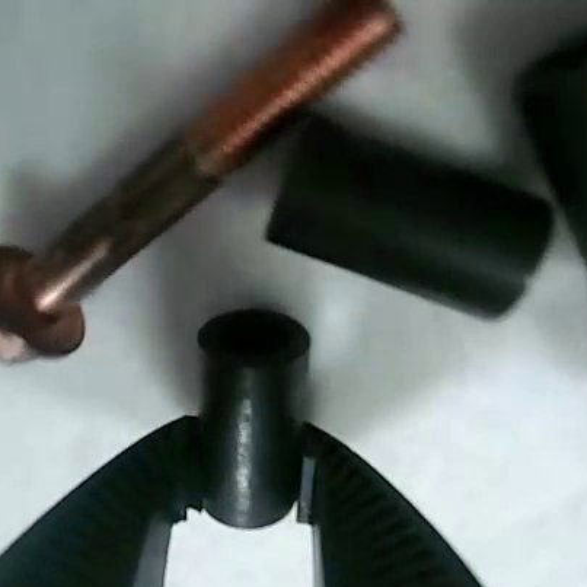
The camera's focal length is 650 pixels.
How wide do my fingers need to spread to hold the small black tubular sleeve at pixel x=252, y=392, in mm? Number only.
17
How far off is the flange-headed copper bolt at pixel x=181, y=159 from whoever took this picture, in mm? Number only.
89
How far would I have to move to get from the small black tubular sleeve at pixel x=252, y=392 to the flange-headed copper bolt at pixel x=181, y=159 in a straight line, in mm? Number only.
37
